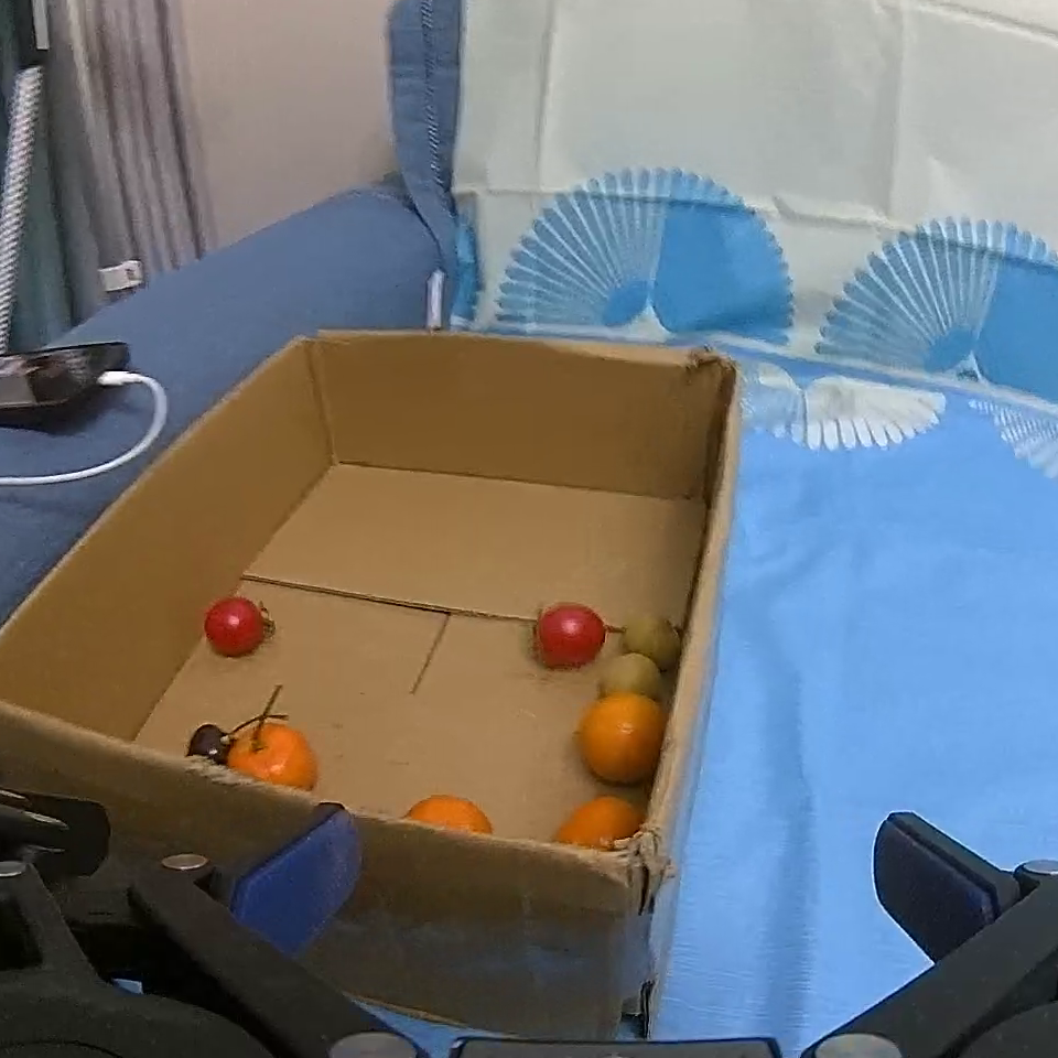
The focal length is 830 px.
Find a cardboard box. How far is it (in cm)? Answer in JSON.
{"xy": [401, 493], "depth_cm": 53.0}
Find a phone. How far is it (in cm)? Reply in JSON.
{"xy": [9, 389], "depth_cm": 36.0}
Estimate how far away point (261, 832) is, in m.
0.24
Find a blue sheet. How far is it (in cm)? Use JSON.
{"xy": [970, 643], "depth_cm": 46.6}
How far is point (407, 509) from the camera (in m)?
0.52
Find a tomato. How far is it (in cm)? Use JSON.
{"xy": [567, 633], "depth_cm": 40.5}
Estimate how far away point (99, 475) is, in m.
0.35
